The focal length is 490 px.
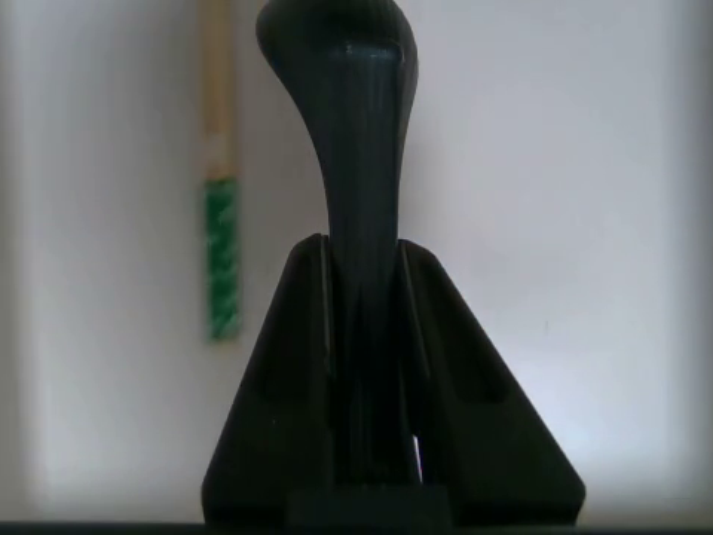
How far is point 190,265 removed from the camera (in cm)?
22.7

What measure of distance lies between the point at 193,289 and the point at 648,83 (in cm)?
23.3

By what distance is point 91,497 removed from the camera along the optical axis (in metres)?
0.236

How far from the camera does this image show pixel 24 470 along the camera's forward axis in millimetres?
234

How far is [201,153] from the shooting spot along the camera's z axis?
8.88 inches

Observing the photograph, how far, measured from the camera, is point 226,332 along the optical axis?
0.735 ft

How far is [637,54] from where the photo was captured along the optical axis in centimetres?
23.0

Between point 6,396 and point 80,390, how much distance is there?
0.119 ft

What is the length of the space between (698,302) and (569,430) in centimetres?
8.5

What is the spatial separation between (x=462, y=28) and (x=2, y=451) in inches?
11.86

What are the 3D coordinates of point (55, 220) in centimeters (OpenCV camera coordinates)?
(-14.5, -2.3, 22.3)

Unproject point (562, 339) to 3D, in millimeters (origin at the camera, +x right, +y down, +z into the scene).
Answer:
(96, 34, 233)

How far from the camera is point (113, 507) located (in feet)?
0.774

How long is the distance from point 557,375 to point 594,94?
13.3 cm

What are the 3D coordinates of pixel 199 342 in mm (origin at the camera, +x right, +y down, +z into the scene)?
(-76, 36, 229)

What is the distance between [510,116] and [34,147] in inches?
8.92

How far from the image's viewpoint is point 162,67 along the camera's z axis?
0.222m

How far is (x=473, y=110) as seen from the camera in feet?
0.765
